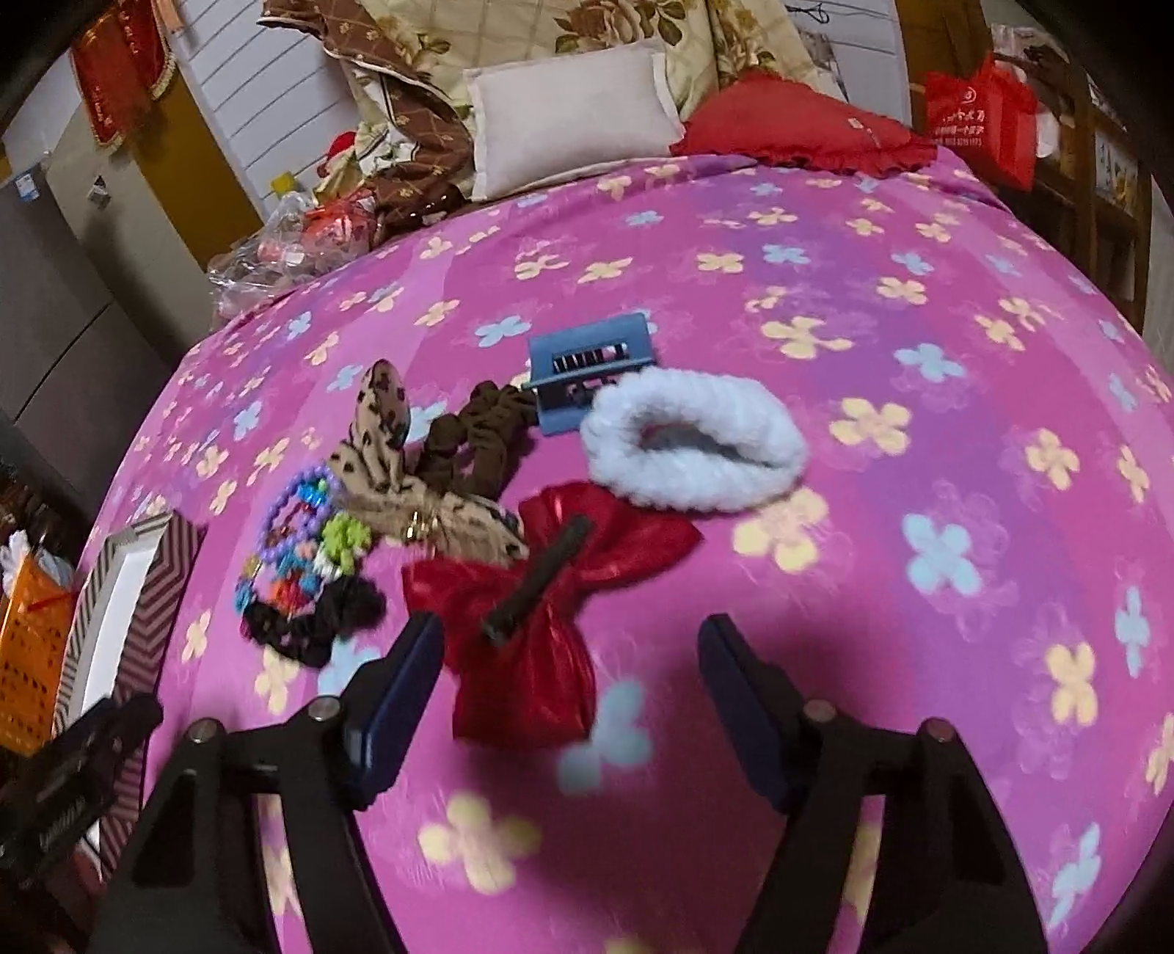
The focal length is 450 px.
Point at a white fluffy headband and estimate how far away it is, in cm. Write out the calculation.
Location: (727, 448)
Endpoints: (686, 510), (701, 372)
Span in pixels = sqrt((701 - 686)**2 + (510 - 372)**2) = 139 px
Real span ~ 4.9 cm
Depth = focal length * real span / span in pixels = 450 * 4.9 / 139 = 15.9 cm
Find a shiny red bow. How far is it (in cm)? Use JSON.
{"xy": [527, 693], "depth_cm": 13.5}
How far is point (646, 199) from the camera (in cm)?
39.0
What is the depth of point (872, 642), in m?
0.121
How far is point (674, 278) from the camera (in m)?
0.279
